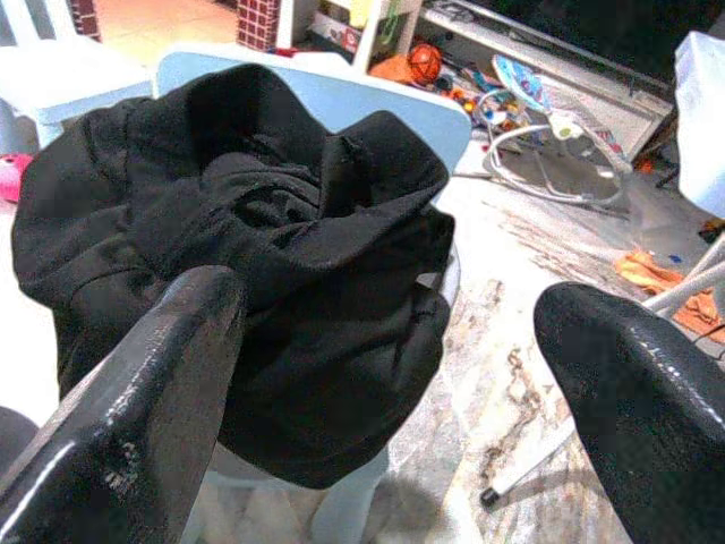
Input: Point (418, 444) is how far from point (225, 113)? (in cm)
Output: Roughly 78 cm.
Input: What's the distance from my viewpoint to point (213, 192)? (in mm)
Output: The camera is 314 mm from point (213, 192).
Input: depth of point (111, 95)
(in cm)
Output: Depth: 105 cm.
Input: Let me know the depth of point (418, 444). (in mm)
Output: Maybe 931 mm.
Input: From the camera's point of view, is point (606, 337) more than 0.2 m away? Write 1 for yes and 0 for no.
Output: 0
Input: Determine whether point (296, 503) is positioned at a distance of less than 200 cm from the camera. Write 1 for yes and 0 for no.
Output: 1
